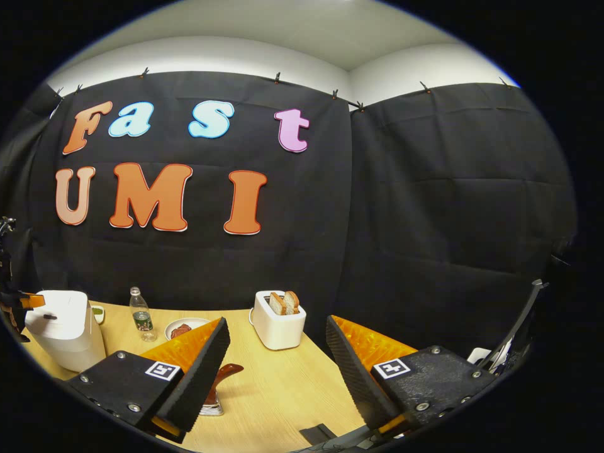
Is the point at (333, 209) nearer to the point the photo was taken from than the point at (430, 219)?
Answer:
no
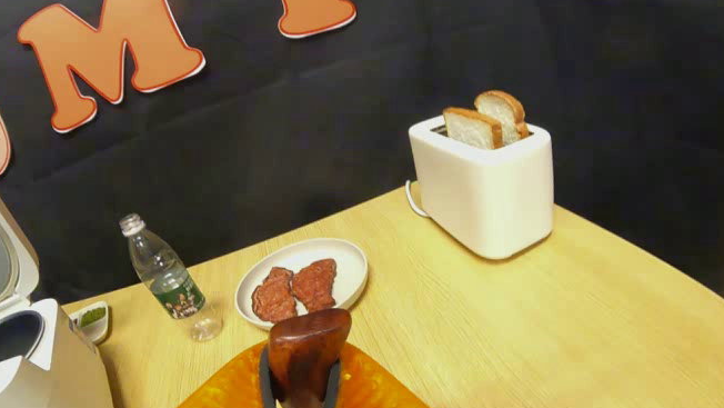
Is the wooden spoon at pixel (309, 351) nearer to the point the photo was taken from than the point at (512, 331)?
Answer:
yes
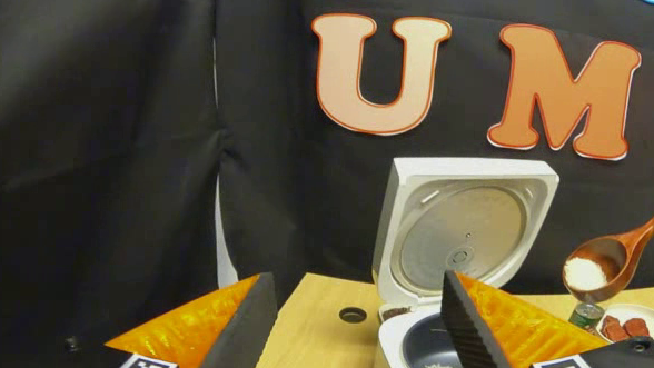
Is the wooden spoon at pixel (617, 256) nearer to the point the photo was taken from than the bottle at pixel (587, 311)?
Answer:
yes
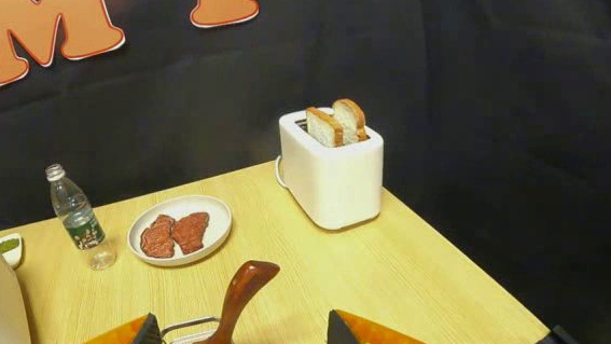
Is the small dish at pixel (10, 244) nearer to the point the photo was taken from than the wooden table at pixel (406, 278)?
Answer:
no
